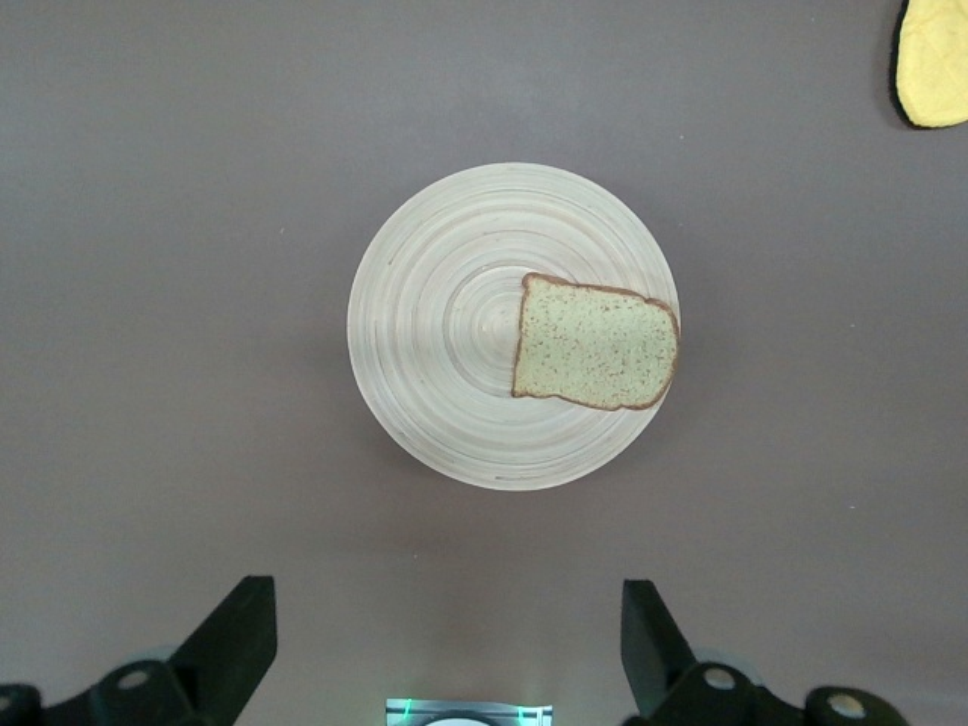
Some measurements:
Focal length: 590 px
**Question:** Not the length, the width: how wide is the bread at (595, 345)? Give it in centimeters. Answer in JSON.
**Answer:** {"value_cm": 13.9}

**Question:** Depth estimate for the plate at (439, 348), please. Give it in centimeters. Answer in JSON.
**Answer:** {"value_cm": 55.8}

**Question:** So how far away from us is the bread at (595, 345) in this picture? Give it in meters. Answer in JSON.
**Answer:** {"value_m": 0.521}

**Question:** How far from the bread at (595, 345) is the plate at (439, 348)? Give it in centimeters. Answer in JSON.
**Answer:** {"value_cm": 14.6}

